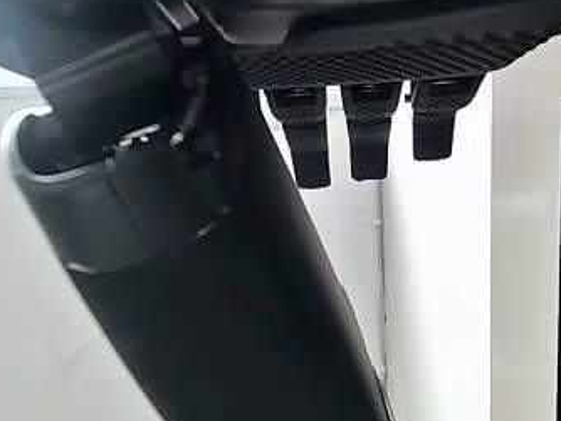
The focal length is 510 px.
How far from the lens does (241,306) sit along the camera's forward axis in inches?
2.67

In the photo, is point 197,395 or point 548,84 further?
point 548,84

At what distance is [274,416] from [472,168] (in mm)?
240

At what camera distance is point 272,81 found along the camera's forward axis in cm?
8.0

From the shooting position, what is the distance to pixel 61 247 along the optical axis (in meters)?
0.064

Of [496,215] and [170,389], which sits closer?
[170,389]

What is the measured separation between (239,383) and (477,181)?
0.774 feet

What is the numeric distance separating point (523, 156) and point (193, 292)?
0.817 ft

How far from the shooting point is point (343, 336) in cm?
8.1

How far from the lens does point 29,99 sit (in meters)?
0.793

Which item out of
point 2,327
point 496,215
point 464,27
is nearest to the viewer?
point 464,27

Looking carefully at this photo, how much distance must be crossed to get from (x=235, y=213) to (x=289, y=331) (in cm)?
2.0

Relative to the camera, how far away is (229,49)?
61 mm

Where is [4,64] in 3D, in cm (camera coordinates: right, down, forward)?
(-3.2, -1.7, 6.0)

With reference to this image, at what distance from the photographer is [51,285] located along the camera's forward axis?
825mm

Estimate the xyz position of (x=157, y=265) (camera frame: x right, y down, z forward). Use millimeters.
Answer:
(-15, 7, 64)

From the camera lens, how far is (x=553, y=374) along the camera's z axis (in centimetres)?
28.0

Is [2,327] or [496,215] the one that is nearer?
[496,215]

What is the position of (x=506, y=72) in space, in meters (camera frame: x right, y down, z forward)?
(0.118, -0.072, 0.259)

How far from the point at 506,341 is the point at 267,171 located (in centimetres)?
24.8

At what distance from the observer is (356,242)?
79.6 cm

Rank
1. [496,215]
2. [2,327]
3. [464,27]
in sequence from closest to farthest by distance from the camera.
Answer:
[464,27] → [496,215] → [2,327]

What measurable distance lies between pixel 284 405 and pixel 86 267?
0.114 feet
